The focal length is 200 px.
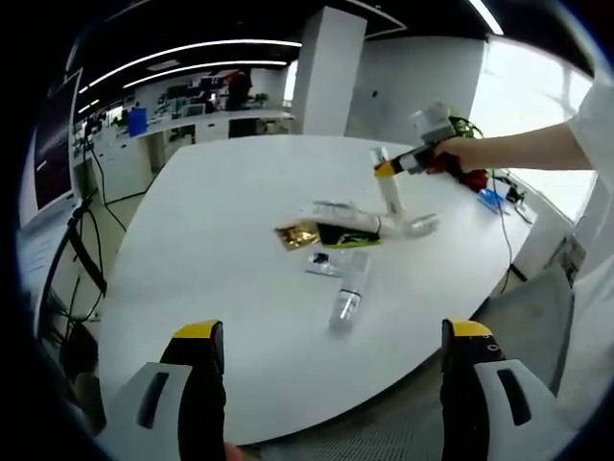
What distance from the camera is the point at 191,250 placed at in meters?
0.289

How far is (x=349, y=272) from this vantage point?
27.2 centimetres

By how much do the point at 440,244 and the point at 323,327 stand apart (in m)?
0.326

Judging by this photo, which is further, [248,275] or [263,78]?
[263,78]

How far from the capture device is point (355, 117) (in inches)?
125.11

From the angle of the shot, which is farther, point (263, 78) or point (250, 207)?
point (263, 78)

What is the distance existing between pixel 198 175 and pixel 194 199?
165 mm

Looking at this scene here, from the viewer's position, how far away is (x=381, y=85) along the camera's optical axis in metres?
2.481

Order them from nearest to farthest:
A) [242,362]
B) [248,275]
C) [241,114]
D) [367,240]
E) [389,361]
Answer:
[242,362] < [389,361] < [248,275] < [367,240] < [241,114]

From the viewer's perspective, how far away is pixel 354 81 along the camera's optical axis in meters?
2.310

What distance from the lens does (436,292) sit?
292 millimetres

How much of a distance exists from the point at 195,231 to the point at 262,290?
191 millimetres

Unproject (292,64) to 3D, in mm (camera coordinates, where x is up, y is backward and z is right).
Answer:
(4450, -3821, -888)

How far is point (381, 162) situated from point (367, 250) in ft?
0.592

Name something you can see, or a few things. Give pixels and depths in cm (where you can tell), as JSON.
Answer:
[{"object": "clear bottle", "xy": [347, 295]}, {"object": "white pump bottle", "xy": [390, 191], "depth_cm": 39.0}, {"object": "white table", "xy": [211, 230], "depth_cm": 33.4}]

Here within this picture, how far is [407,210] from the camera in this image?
0.503m

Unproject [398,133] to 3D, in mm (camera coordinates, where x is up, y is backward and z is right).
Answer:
(1499, -2578, 1062)

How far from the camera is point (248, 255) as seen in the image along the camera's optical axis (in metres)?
0.303
